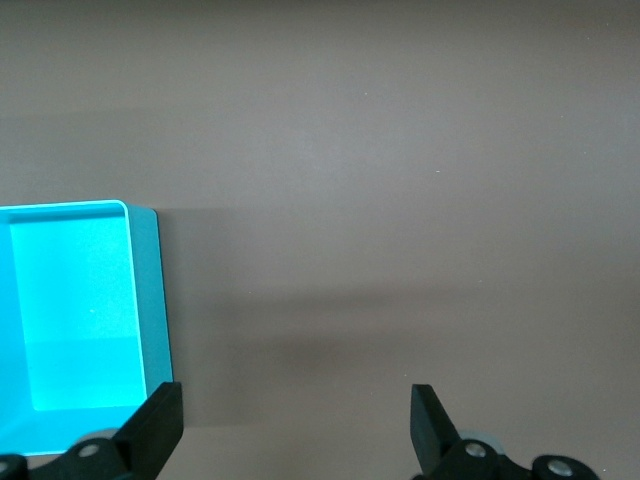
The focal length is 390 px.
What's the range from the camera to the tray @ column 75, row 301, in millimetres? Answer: 578 millimetres.
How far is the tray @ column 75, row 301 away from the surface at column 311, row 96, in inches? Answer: 18.2 inches.
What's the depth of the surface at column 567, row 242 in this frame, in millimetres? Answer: 560 millimetres.
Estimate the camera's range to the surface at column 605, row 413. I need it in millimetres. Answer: 583 millimetres.
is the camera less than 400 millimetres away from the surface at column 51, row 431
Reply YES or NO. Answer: NO.
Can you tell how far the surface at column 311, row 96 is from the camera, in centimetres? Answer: 54.7 centimetres.
